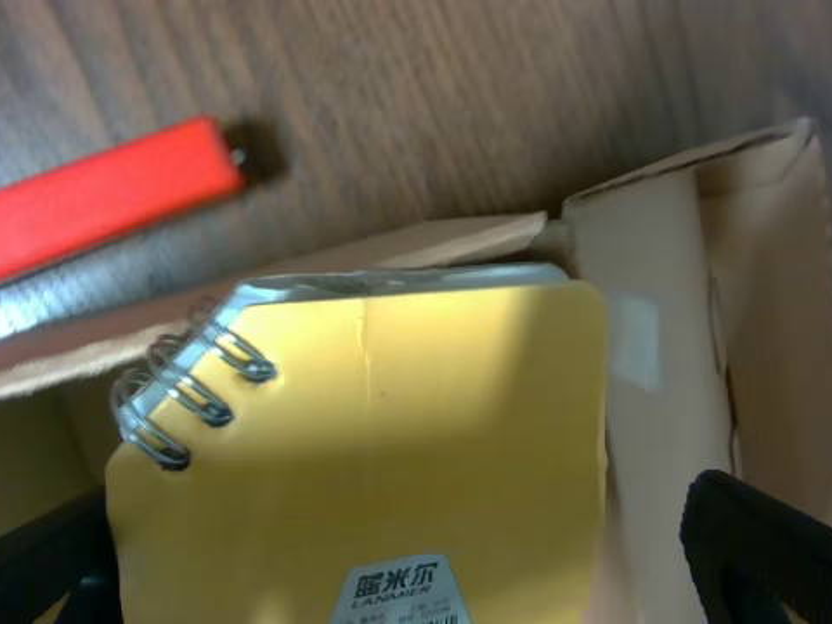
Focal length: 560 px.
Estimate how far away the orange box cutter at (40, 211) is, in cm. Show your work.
Actual span ≈ 2.1 cm
Opposite edges: (29, 178), (57, 258)
Apparent span = √((57 − 29)² + (258 − 178)²) = 85 px
Distance = focal length × actual span ÷ apparent span = 560 × 2.1 ÷ 85 = 13.8 cm
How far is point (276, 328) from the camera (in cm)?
7.2
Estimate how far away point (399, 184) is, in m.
0.197
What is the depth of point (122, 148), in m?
0.146
